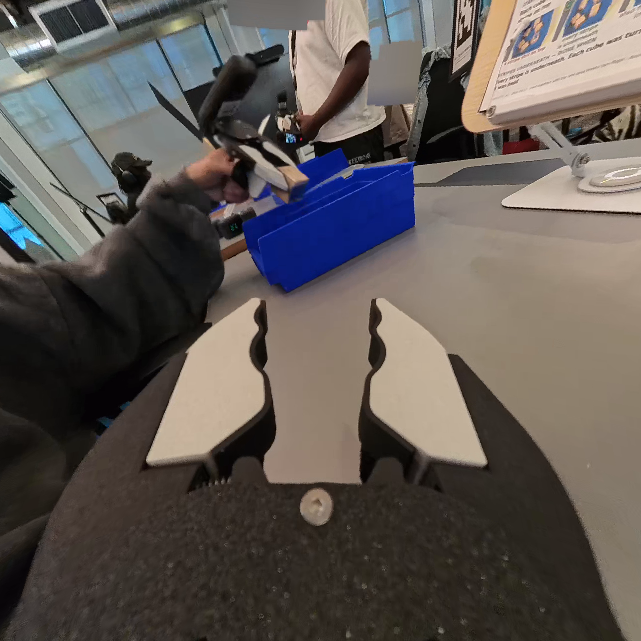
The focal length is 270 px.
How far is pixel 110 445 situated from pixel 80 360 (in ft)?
1.295

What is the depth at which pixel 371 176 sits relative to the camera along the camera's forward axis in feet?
1.816

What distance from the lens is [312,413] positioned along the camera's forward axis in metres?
0.234

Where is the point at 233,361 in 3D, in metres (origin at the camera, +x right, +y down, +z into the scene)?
(-0.028, 0.013, 0.087)

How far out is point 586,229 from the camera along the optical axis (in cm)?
30.1

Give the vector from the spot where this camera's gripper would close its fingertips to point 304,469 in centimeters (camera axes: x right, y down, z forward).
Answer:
(-1.1, 11.8, 5.2)

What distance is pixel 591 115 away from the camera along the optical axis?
8.774 feet

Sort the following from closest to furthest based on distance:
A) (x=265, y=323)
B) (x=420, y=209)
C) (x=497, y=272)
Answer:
(x=265, y=323) → (x=497, y=272) → (x=420, y=209)

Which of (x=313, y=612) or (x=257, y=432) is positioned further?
(x=257, y=432)

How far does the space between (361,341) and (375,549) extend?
0.245 m

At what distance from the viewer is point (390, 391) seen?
0.078 meters

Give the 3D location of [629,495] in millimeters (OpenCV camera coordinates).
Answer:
(146, 83, 127)

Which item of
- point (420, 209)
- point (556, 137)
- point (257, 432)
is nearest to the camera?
point (257, 432)

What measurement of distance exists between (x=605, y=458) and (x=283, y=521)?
0.186 metres

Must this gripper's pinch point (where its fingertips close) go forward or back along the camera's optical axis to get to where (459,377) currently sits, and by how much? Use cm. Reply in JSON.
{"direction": "back", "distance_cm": 6.2}

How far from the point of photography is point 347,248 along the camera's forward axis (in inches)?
17.89

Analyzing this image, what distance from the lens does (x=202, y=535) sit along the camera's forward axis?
1.79 inches

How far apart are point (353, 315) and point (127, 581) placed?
0.300 meters

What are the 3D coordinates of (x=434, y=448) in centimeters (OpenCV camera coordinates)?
(2.7, 3.0, 6.3)

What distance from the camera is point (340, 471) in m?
0.186

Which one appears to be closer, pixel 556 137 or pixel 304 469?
pixel 304 469

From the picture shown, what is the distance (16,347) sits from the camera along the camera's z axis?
298mm

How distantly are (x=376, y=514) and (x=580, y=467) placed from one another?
16.3cm

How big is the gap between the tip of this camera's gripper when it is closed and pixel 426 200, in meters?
0.550

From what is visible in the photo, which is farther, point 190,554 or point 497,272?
point 497,272

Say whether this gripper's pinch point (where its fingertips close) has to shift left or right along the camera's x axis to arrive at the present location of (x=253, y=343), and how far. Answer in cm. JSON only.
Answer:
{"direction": "left", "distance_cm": 2.3}

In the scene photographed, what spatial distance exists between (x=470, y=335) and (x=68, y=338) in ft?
1.520
